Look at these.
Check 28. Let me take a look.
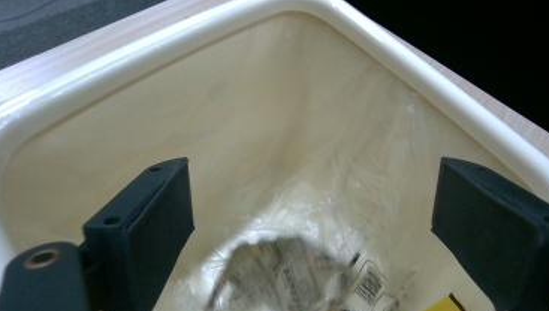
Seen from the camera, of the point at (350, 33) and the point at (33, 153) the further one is the point at (350, 33).
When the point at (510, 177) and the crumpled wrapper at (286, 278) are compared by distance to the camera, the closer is the point at (510, 177).
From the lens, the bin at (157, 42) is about 12.6 cm away.
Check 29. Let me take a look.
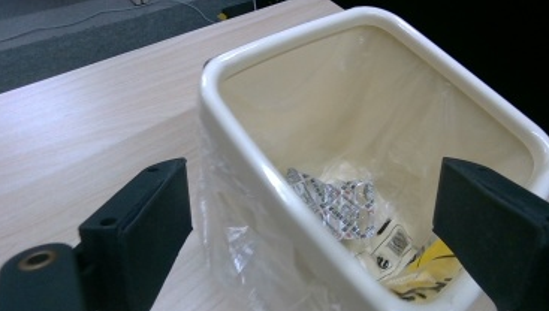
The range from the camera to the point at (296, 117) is 26.1 cm.
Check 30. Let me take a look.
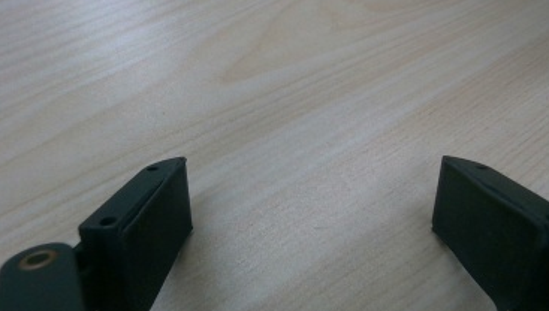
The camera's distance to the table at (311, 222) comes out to 10.2 cm.
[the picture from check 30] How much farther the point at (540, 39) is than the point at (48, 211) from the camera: 3.5 cm.
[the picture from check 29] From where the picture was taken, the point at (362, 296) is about 11.7 cm away.
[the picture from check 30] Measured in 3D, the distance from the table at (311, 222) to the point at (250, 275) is 2.5 cm.
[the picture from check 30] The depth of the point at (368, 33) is 14.4 cm.
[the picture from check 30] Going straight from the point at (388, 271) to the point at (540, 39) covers 13.2 cm.
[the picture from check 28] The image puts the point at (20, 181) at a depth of 10.8 cm.
